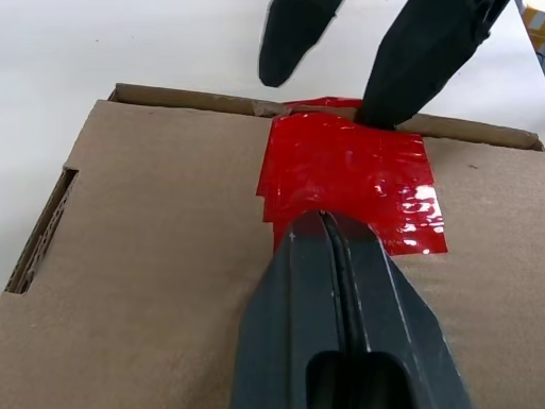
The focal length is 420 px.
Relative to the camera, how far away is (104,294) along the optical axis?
94 mm

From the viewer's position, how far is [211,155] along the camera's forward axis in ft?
0.40

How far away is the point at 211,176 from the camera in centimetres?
11.6

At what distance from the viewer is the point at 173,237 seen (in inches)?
4.13

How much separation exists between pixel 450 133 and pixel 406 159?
0.083 feet

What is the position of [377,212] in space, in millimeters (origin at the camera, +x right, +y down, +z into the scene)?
(28, 2, 112)

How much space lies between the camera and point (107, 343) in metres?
0.09

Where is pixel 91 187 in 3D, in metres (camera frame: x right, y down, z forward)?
(-0.047, -0.004, 0.111)

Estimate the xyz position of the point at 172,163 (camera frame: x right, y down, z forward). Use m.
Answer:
(-0.028, -0.012, 0.118)

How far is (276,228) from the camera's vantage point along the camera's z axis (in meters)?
0.11

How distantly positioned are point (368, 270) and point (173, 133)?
0.256ft

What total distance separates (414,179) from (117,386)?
0.302ft

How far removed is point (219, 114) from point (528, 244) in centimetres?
9.8

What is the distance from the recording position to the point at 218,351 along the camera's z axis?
0.09m

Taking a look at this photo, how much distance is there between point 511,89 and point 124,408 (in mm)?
310

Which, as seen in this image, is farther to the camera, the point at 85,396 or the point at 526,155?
the point at 526,155

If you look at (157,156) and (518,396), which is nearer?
(518,396)

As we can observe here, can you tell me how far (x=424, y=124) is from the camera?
0.440ft

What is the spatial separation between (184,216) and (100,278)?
0.03m

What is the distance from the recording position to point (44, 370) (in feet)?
0.27
